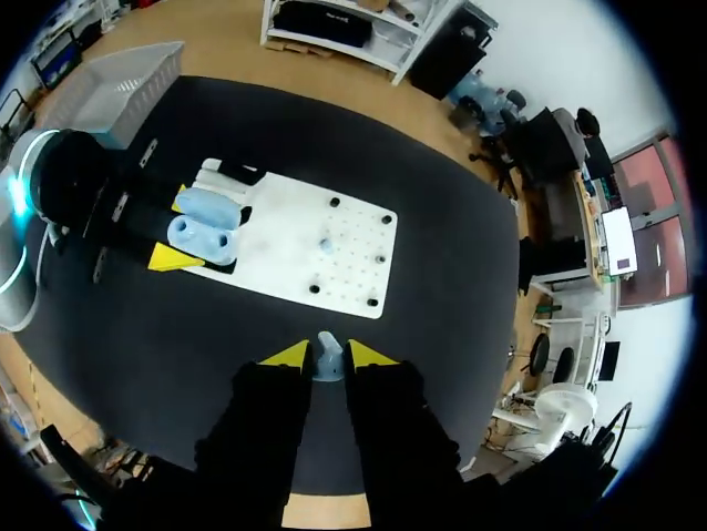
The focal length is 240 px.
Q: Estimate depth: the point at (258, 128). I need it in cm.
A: Roughly 29.9 centimeters from the viewpoint.
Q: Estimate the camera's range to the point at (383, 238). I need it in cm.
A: It's roughly 33.7 centimeters from the lens.
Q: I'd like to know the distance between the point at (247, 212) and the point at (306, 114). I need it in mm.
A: About 218 millimeters.
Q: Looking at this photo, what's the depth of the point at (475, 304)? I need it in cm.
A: About 39.5 centimeters.
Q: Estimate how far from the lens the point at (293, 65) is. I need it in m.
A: 1.183 meters from the camera.
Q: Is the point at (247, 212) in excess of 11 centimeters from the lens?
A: yep
